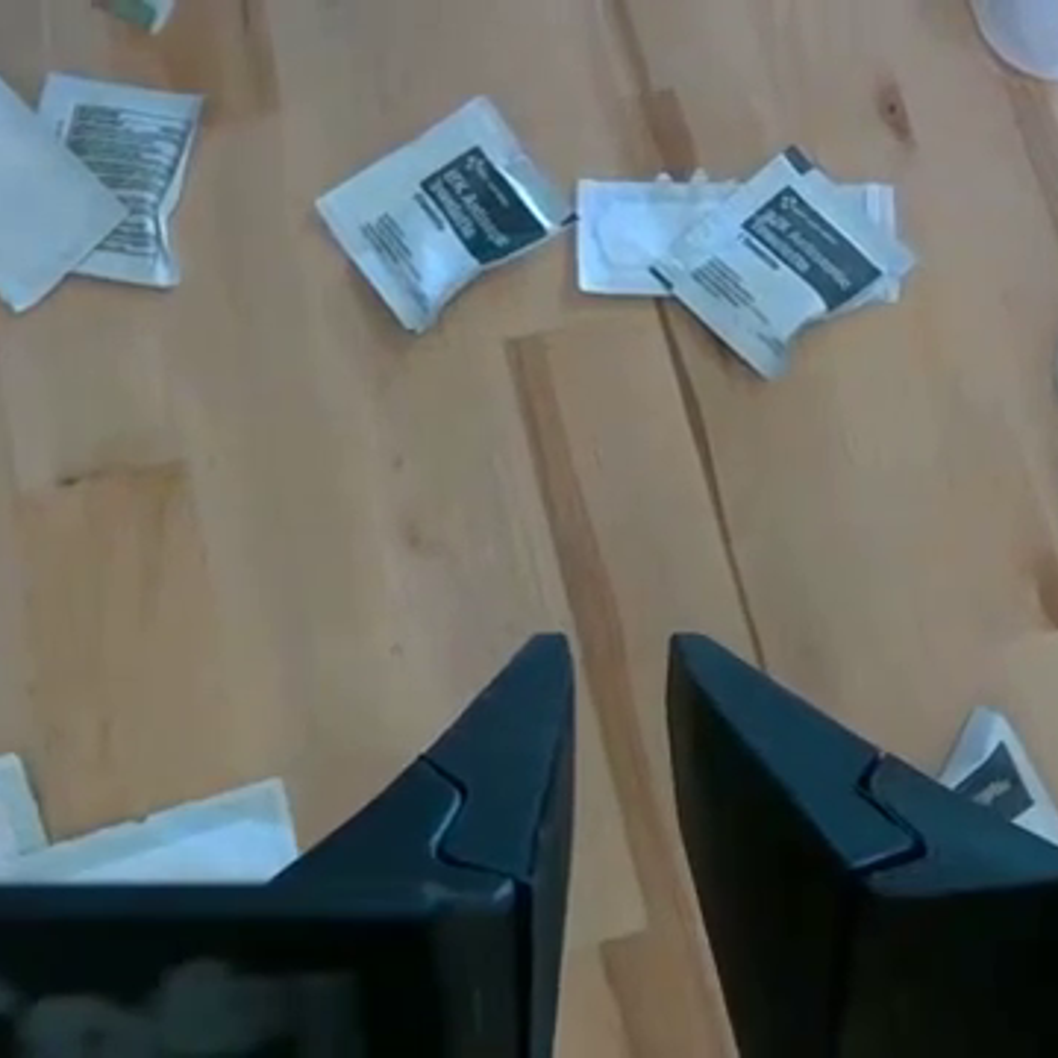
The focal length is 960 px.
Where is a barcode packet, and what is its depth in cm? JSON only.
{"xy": [780, 263], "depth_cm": 26.0}
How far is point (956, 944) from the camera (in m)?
0.051
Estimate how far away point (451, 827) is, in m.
0.064
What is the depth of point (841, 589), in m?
0.251
